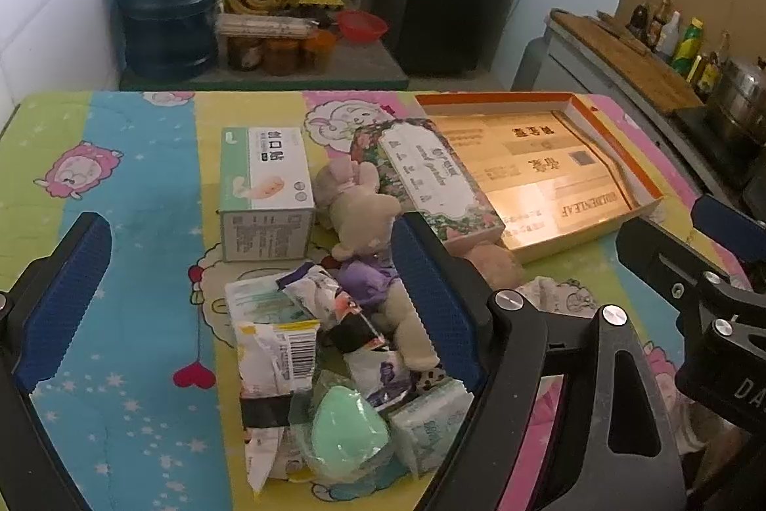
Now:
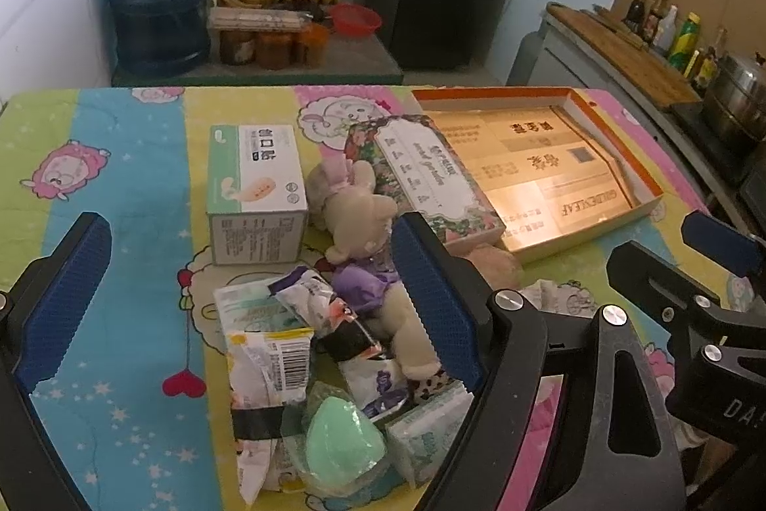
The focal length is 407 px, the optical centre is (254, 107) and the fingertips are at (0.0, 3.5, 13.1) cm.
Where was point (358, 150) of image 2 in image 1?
[363, 152]
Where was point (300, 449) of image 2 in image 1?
[307, 437]
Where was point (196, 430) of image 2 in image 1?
[207, 420]
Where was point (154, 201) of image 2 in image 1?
[167, 197]
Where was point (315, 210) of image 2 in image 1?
[321, 209]
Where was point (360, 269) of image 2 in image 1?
[365, 265]
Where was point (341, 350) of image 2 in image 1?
[346, 342]
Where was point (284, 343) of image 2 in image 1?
[292, 334]
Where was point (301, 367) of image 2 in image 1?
[308, 357]
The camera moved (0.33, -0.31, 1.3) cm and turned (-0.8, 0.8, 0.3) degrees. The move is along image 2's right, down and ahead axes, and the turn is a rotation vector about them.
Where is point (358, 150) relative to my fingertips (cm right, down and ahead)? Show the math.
In image 1: (363, 152)
Lens distortion: small
Without the rotation = (363, 152) rotated by (0.8, -0.8, -0.3) degrees = (357, 146)
Parallax in y = 146 - 150 = -4 px, too small to triangulate
Estimated depth ≈ 34.2 cm
Right of the camera ≈ 8.9 cm
Down from the camera ≈ 3.7 cm
Offset = (right, down, depth) - fingertips = (8.9, 3.7, 34.2) - (0.0, 3.5, 13.1) = (8.9, 0.2, 21.1) cm
Between the fingers? no
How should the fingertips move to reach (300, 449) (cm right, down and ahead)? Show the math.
In image 1: (307, 437)
Lens distortion: too large to triangulate
Estimated depth ≈ 15.7 cm
Right of the camera ≈ 2.4 cm
Down from the camera ≈ 18.1 cm
Offset = (right, down, depth) - fingertips = (2.4, 18.1, 15.7) - (0.0, 3.5, 13.1) = (2.4, 14.6, 2.6) cm
Between the fingers? no
